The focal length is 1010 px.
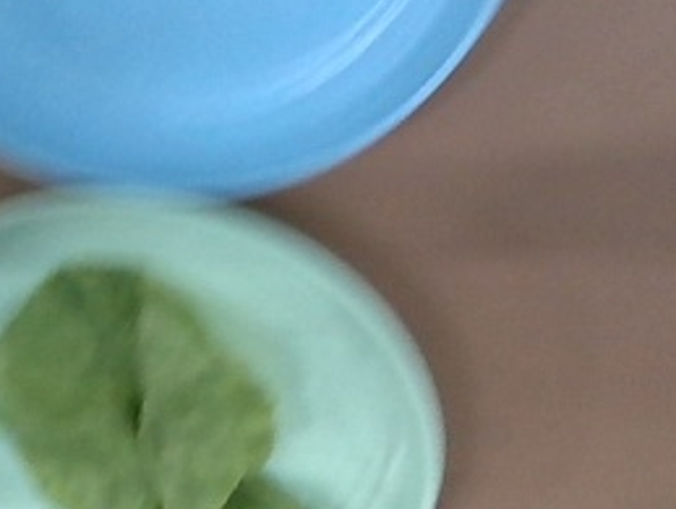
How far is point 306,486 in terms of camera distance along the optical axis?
35.8cm

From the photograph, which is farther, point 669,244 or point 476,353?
point 476,353

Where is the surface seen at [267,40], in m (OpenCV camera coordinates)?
(-0.021, -0.062, 0.290)

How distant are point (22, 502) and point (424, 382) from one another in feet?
0.526

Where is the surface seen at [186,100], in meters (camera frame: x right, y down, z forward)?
(-0.045, -0.046, 0.297)

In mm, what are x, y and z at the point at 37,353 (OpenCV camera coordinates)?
(-101, 33, 334)

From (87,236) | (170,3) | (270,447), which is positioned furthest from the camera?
(270,447)

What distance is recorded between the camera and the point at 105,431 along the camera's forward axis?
342mm

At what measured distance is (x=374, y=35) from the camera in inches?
11.17

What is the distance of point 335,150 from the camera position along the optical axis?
11.52 inches

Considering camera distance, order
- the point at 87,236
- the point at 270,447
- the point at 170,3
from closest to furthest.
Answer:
the point at 170,3
the point at 87,236
the point at 270,447

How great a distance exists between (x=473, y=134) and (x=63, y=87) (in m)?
0.125

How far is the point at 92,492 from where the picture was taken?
13.75 inches

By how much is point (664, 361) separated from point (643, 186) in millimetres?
65

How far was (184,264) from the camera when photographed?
1.074ft

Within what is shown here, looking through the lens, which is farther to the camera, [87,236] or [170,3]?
[87,236]

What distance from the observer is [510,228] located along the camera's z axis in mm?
326

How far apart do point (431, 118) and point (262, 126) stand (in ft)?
0.171

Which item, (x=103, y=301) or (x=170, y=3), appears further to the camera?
(x=103, y=301)

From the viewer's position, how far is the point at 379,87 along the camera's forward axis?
0.287 meters

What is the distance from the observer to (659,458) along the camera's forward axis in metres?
0.367

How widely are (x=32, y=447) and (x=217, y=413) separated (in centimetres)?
6.7

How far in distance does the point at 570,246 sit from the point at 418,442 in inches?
3.17
